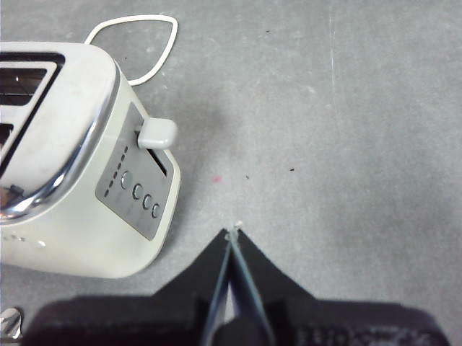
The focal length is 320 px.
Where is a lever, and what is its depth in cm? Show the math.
Location: (157, 133)
Endpoints: (139, 131), (176, 136)
Size in the image = sqrt((176 - 139)^2 + (136 - 131)^2) = 37 px
Actual size: about 2.9 cm
Distance from the camera = focal length * actual size / size in the image = 320 * 2.9 / 37 = 25.1 cm
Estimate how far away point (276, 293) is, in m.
0.083
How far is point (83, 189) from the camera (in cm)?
21.2
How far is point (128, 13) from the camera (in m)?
0.567
